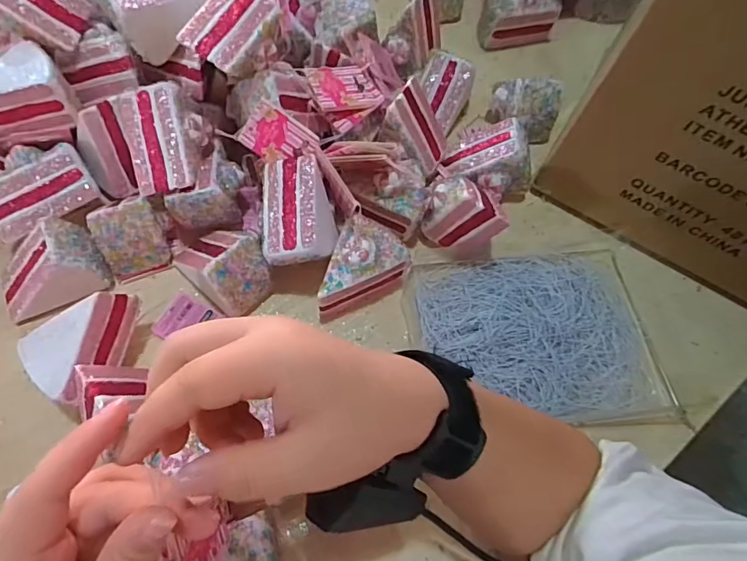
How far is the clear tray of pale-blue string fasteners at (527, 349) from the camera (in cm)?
43.8
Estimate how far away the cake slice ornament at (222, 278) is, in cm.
42.5
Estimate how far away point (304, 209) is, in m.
0.40
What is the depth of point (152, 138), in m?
0.39
